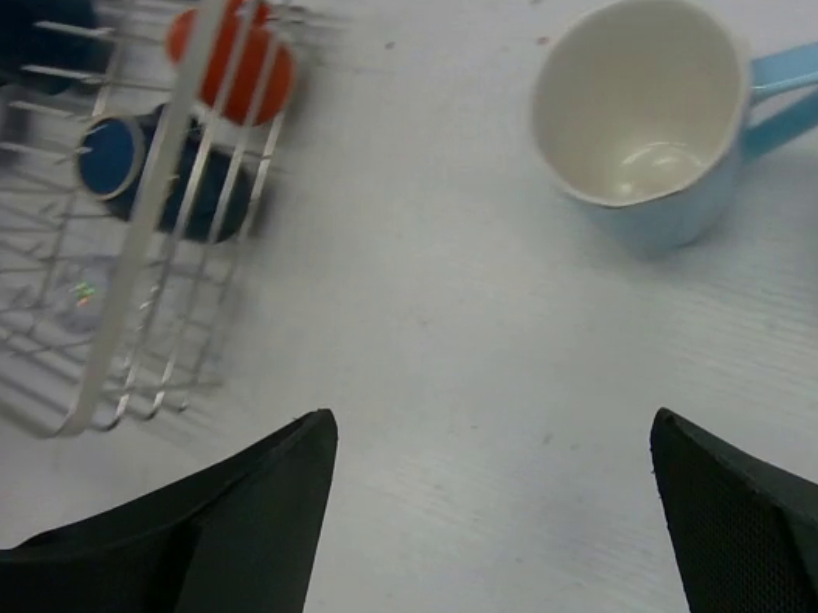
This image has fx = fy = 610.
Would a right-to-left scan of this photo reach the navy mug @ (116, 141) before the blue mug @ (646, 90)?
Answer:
no
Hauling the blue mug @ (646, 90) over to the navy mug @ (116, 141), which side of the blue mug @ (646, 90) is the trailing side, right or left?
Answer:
right
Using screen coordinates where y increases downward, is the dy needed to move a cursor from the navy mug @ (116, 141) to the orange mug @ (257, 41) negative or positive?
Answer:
negative
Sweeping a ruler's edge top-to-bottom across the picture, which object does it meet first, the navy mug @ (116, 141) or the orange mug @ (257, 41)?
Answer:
the orange mug
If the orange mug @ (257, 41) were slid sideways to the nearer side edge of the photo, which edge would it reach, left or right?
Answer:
left
